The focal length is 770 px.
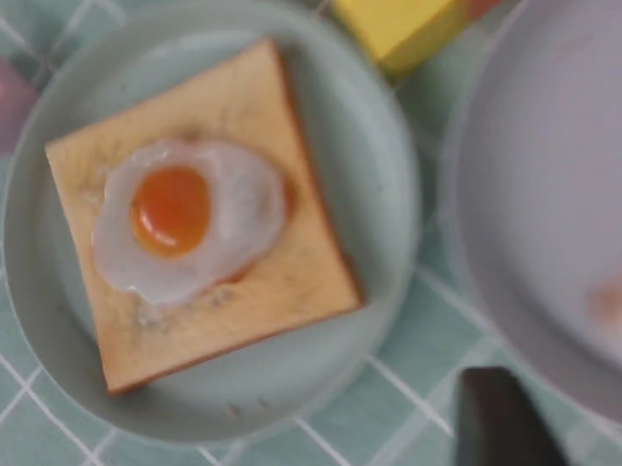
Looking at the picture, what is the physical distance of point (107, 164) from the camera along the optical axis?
1.106 ft

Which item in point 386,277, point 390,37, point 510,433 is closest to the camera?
point 510,433

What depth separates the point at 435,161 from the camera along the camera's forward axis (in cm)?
32.4

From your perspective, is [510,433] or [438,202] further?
[438,202]

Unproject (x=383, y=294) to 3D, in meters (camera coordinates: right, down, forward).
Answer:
(0.029, 0.025, 0.313)

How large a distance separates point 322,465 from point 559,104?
17.6cm

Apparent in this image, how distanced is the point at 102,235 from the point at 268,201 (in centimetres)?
7.8

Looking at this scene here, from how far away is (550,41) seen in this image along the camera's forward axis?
0.995 ft

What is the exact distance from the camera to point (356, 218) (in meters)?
0.325

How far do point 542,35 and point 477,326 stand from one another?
0.116 meters

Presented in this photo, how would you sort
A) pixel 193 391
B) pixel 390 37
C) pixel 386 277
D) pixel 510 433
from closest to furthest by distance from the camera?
pixel 510 433 < pixel 390 37 < pixel 386 277 < pixel 193 391

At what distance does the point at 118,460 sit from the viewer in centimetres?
35.6

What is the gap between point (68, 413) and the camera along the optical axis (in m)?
0.365

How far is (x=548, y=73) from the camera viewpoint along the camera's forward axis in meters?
0.305

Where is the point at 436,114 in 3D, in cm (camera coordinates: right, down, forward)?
(5.1, -4.9, 32.4)

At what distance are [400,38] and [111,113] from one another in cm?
14.5

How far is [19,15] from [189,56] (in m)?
0.105

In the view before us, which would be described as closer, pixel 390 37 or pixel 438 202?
pixel 390 37

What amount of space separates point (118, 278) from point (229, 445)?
8.6 cm

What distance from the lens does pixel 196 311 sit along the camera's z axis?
324 mm

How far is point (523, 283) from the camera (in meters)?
0.306

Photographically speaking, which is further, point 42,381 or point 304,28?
point 42,381

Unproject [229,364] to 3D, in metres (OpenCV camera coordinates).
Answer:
(-0.036, 0.059, 0.341)
